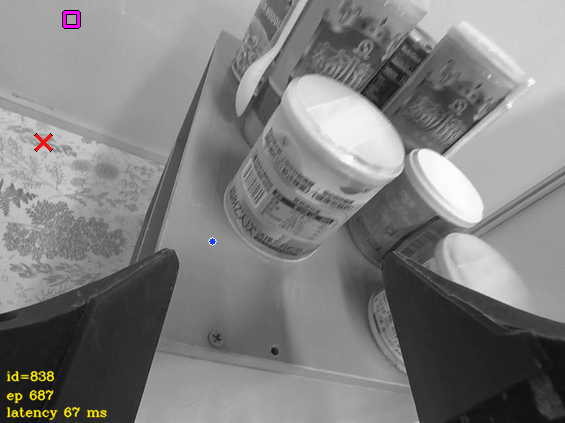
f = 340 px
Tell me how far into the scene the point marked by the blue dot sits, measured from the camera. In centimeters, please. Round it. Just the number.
20
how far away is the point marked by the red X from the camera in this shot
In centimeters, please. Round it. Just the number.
58
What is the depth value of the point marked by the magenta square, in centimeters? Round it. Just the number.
51
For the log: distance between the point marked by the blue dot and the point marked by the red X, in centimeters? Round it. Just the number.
55
